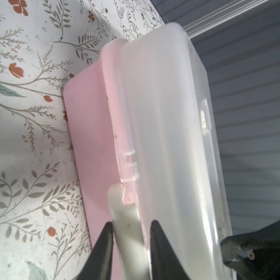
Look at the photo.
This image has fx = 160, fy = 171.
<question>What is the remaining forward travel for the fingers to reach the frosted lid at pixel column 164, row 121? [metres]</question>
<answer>0.045 m</answer>
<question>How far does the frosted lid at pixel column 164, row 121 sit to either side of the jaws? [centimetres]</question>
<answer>right by 2.5 cm</answer>
